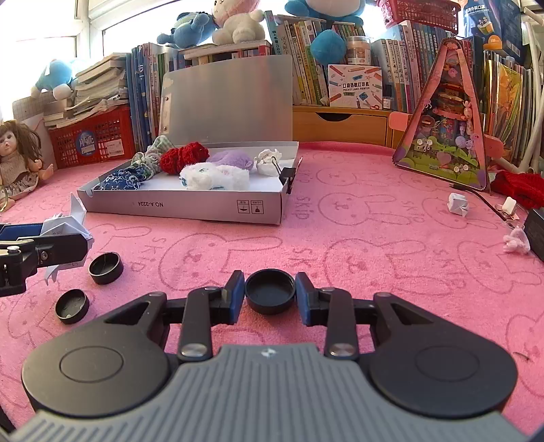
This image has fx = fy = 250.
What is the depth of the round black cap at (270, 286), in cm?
15.4
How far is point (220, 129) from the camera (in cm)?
51.4
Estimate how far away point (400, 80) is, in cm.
43.1
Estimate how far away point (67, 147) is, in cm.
58.9
